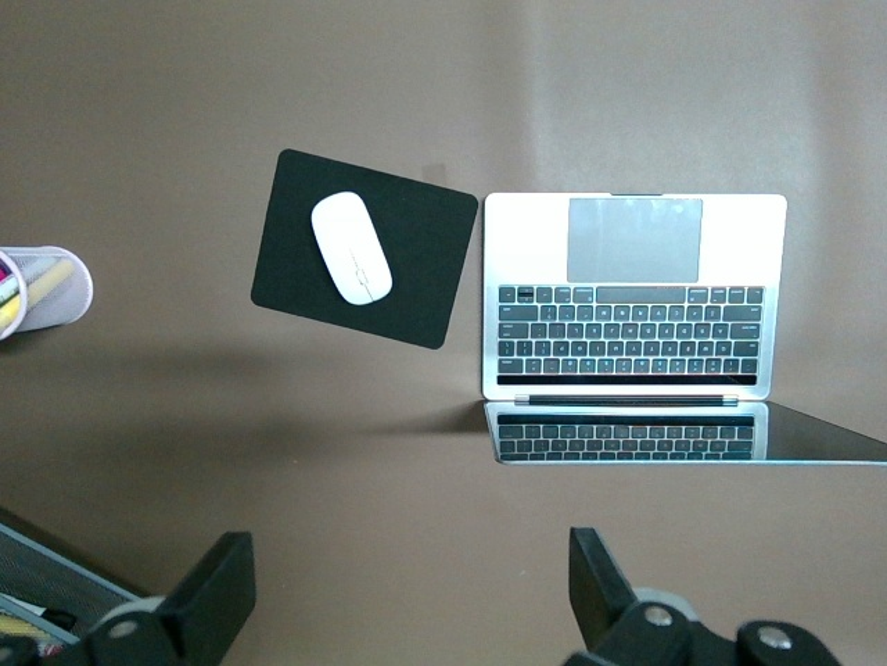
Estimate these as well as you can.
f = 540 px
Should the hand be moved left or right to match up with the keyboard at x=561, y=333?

right

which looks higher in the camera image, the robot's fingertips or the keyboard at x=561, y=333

the keyboard at x=561, y=333

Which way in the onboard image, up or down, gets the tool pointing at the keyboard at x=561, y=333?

up

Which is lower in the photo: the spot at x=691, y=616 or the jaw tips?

the spot at x=691, y=616

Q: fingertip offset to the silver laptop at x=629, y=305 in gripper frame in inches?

right 7.7 inches; up 2.4 inches; forward 15.5 inches

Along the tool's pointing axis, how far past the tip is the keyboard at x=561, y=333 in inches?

15.5 inches

